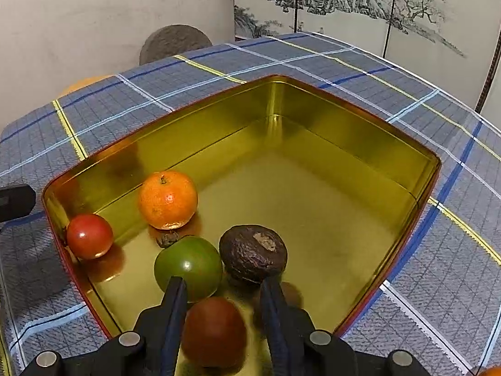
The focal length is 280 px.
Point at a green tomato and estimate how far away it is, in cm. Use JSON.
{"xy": [187, 266], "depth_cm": 13.7}
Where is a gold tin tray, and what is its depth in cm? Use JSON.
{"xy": [360, 140], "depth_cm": 21.9}
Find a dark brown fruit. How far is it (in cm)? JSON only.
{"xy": [254, 253], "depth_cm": 14.4}
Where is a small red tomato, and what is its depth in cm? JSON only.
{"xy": [89, 235], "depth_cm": 16.1}
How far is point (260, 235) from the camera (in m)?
0.159
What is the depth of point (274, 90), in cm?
25.2
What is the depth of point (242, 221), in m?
0.194
